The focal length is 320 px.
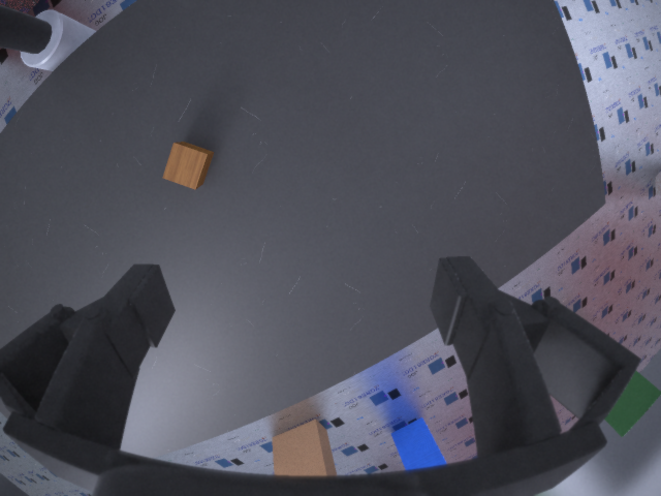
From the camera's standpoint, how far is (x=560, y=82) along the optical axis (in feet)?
1.399

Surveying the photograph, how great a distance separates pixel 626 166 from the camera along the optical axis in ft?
4.882

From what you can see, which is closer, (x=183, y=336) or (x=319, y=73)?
(x=319, y=73)

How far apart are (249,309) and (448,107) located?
1.387 feet

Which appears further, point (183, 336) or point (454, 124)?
point (183, 336)

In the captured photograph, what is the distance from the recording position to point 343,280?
48.1cm

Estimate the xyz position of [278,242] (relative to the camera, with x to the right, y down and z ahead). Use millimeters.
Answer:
(-73, -8, 444)

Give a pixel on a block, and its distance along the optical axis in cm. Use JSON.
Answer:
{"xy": [188, 164], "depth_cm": 34.5}

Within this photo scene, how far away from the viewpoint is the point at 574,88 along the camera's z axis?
1.425ft

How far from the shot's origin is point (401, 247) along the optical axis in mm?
479

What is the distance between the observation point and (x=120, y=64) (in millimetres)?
317

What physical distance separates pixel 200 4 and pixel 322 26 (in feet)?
0.547

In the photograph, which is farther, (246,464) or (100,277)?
(246,464)

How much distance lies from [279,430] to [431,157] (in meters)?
1.759

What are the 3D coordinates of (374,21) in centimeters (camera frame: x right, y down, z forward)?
(6.0, -30.7, 35.8)

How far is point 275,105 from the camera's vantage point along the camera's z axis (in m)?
0.380

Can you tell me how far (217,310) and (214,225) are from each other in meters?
0.134

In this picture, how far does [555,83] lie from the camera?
42.6 cm
